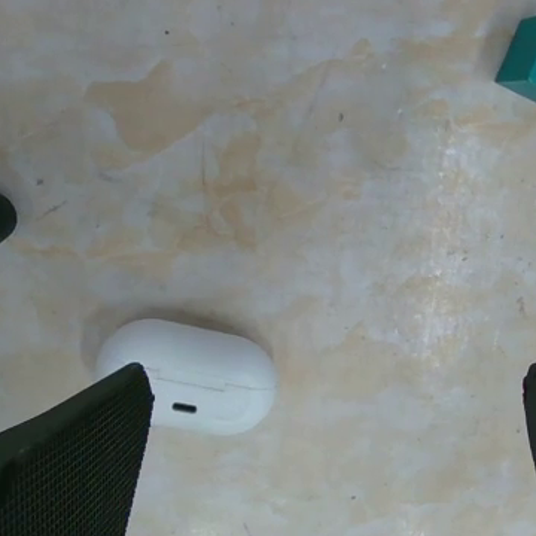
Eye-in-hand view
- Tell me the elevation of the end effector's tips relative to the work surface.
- around 11.1 cm
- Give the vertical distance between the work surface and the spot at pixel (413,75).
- around 0.0 cm
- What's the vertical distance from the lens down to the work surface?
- around 24.4 cm
